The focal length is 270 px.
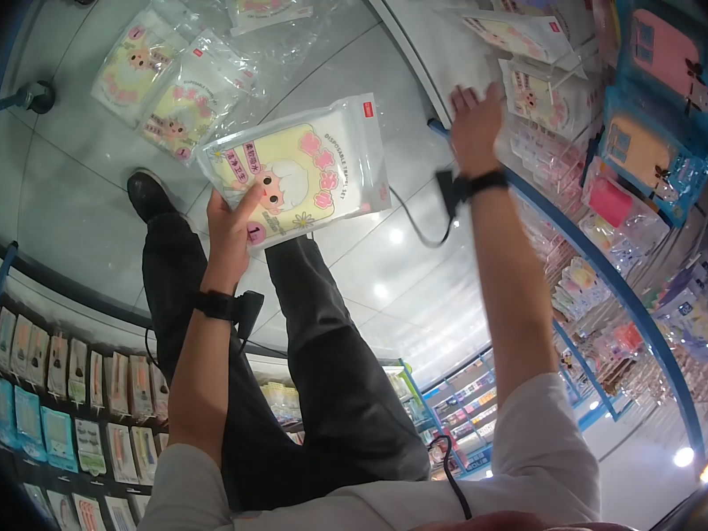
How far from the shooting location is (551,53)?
271mm

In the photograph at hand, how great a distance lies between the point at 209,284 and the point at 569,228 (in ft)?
2.260

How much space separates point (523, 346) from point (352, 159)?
0.324 metres

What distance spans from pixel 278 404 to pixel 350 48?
149.6 cm

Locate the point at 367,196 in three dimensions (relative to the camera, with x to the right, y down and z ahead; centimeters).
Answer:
(2.1, -10.4, 40.5)

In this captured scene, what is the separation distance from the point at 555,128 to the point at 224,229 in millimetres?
757

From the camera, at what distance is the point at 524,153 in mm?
616

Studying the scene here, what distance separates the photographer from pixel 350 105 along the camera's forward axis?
321 millimetres

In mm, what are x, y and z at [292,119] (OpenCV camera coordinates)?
(-82, -190, 314)

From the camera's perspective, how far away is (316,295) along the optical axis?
0.507 metres

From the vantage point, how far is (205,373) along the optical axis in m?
0.318

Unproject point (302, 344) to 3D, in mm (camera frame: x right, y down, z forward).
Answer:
(-99, 155, 508)

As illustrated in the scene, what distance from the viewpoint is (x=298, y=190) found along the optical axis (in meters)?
0.352

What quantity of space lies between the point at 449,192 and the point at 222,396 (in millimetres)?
432

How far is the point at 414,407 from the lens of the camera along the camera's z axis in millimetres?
2594

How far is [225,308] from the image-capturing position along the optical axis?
0.345 m

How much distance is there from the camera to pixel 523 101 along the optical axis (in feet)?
1.642

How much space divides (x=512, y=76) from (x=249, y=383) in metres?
0.911
